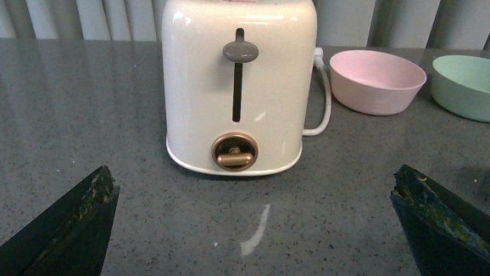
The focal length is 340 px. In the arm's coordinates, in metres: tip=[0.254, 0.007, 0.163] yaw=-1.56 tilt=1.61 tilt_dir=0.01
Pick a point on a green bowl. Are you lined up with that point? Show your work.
Green bowl: at (460, 98)
Going straight down, the gripper lands: below the image
Gap right in the image ≈ 0.294 m
Gap up in the image ≈ 0.282 m
Image right, in the arm's axes = (cos(yaw), sin(yaw)) = (cos(-1.56), sin(-1.56)) = (0.011, -1.000)
Image up, in the arm's axes = (-sin(yaw), cos(yaw)) = (1.000, 0.011)
Move = gap right * image right + gap up * image up = 0.294 * (0.011, -1.000) + 0.282 * (1.000, 0.011) = (0.285, -0.291) m
New position = tip + move = (0.254, 0.007) + (0.285, -0.291) = (0.539, -0.284) m
Distance to move = sqrt(0.285^2 + (-0.291)^2) = 0.407 m
Lined up (within 0.02 m)? 0.407 >= 0.02, so no
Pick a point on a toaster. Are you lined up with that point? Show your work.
Toaster: at (238, 47)
Going straight down, the gripper lands: below the image
Gap right in the image ≈ 0.005 m
Gap up in the image ≈ 0.136 m
Image right, in the arm's axes = (cos(yaw), sin(yaw)) = (cos(-1.56), sin(-1.56)) = (0.011, -1.000)
Image up, in the arm's axes = (-sin(yaw), cos(yaw)) = (1.000, 0.011)
Move = gap right * image right + gap up * image up = 0.005 * (0.011, -1.000) + 0.136 * (1.000, 0.011) = (0.136, -0.004) m
New position = tip + move = (0.254, 0.007) + (0.136, -0.004) = (0.390, 0.003) m
Distance to move = sqrt(0.136^2 + (-0.004)^2) = 0.136 m
Lined up (within 0.02 m)? 0.136 >= 0.02, so no
